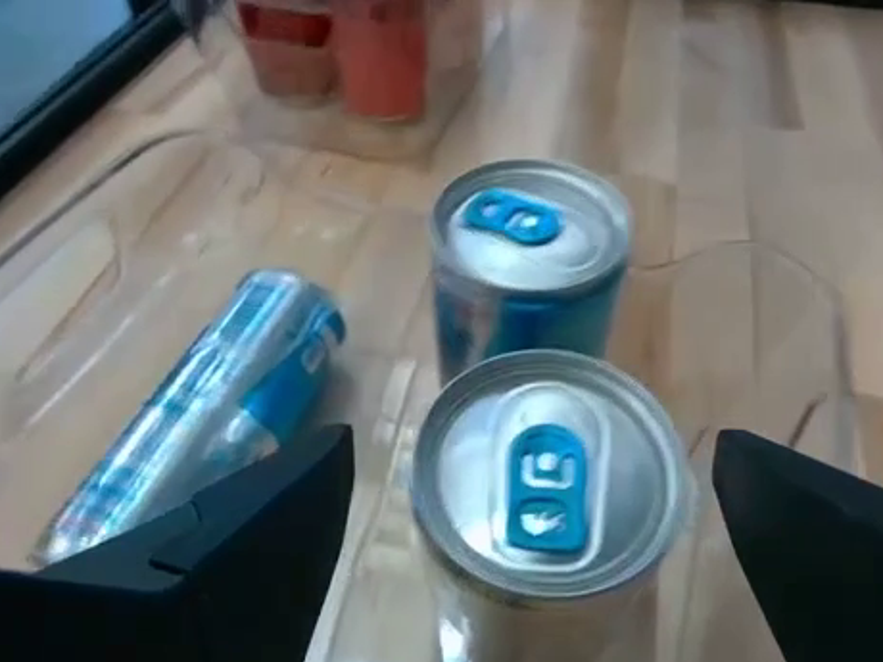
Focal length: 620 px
**Question:** Camera's-eye view: which sideways move, right or left, would risk hitting the silver-blue soda can at 229,403?
**Answer:** left

**Question:** Suppose the red can at 386,31 slid a tiny bit right within the picture. Would its on-screen distance from the silver-blue soda can at 229,403 grow?
**Answer:** yes

